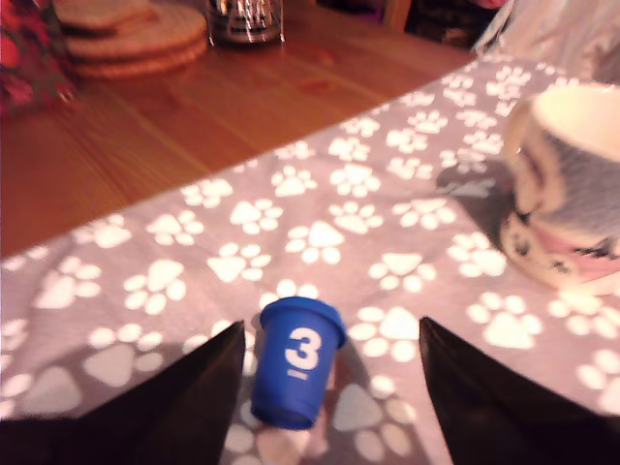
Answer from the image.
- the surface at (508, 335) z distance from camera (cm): 20
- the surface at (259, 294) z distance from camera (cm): 22
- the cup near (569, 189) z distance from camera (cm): 19
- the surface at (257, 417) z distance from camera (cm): 16
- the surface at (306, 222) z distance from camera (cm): 26
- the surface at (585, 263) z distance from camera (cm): 21
